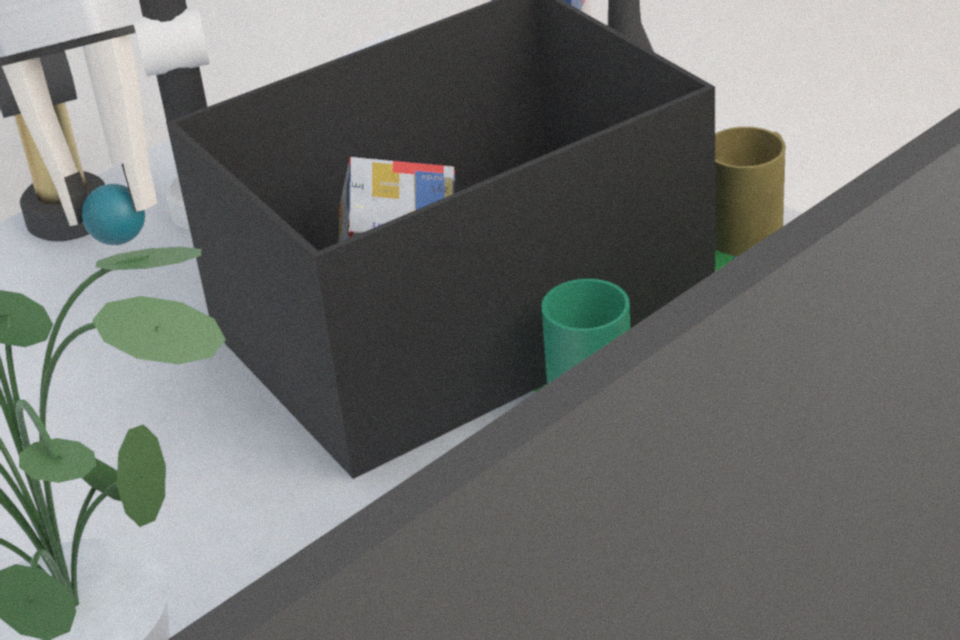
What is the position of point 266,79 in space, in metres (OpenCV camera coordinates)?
(-0.443, -0.499, 3.504)

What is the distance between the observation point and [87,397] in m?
1.49

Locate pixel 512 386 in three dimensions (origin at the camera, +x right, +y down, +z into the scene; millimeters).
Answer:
(27, 56, 1426)

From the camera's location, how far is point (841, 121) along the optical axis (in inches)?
125.36

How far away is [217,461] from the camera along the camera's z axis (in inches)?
55.34

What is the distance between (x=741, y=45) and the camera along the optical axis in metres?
3.46

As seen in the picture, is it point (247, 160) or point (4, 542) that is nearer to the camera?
point (4, 542)

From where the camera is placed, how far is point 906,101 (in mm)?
3223

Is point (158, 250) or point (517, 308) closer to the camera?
point (158, 250)

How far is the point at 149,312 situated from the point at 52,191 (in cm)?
82.7

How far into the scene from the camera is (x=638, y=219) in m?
1.42

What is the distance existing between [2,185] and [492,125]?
6.156 feet

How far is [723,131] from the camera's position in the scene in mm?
1572

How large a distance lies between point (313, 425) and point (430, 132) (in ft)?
1.08

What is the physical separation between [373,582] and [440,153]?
97.9 cm

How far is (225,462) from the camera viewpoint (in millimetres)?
1404

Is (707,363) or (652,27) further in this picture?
(652,27)
